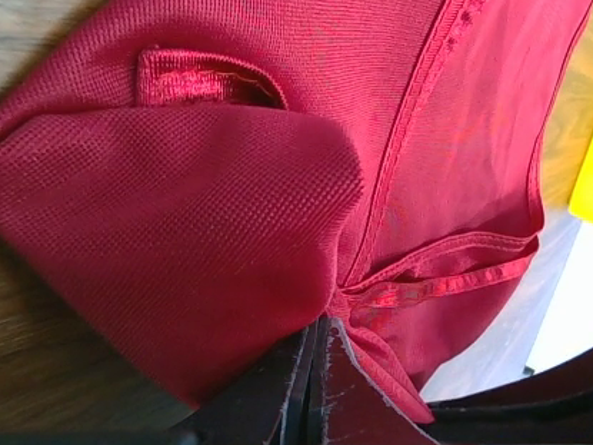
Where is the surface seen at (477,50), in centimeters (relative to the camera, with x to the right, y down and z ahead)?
(6.4, -6.1, 19.3)

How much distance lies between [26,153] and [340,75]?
0.078m

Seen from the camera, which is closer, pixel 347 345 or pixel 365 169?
pixel 347 345

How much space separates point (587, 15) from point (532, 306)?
0.367 metres

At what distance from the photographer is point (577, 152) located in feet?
1.469

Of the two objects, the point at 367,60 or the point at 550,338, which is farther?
the point at 550,338

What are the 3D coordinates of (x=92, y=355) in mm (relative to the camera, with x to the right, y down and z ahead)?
(-38, 25, 108)

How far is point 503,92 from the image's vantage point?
229 millimetres

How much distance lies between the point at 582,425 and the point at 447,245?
3.28 inches

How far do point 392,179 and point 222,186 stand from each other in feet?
0.299

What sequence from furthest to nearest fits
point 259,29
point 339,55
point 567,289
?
point 567,289, point 339,55, point 259,29

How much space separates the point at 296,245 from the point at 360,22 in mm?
66

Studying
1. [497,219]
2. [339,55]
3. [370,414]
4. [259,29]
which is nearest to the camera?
[370,414]

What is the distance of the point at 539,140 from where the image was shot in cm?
29.3

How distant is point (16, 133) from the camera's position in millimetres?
80

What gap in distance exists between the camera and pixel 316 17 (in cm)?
12.3

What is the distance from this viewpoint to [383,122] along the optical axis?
0.525 ft

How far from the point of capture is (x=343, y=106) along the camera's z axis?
0.141m

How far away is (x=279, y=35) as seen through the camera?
0.377 feet

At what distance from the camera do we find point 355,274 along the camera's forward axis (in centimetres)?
17.1

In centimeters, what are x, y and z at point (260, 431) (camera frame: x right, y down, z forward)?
(-0.5, 2.8, 7.5)

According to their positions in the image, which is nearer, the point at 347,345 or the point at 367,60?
the point at 347,345
